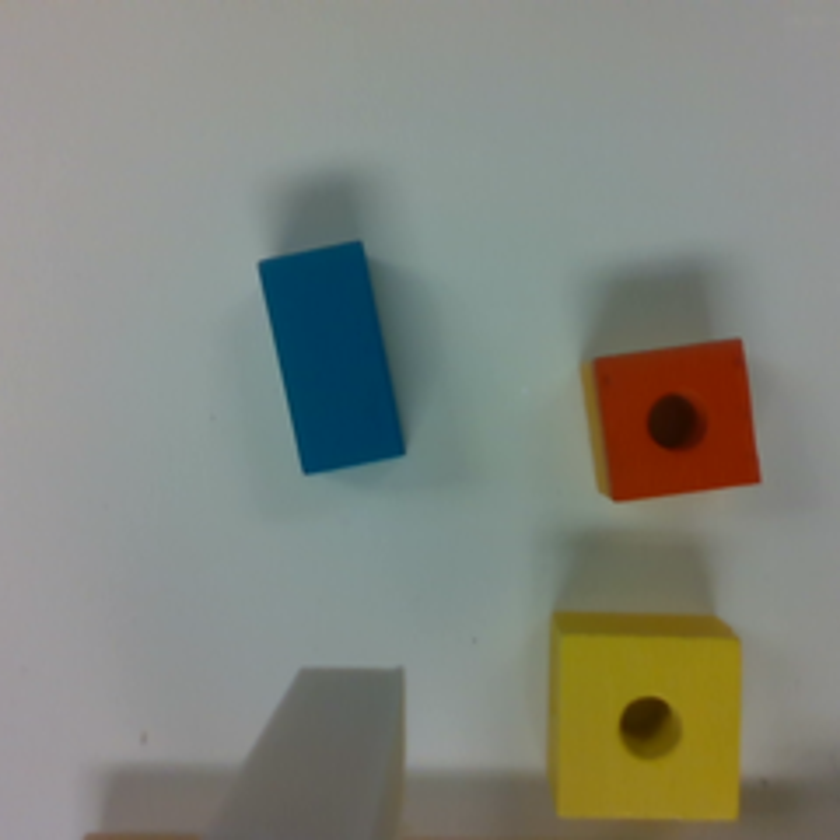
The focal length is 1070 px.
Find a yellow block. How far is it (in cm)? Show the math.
Position in the image: (649, 687)
Endpoints: (551, 715), (740, 715)
Apparent size = 740 - 551 = 189 px
Actual size: about 5.1 cm
Distance = focal length * actual size / apparent size = 1070 * 5.1 / 189 = 28.9 cm
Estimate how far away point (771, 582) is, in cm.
32.3
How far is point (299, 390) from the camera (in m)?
0.29
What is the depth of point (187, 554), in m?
0.32
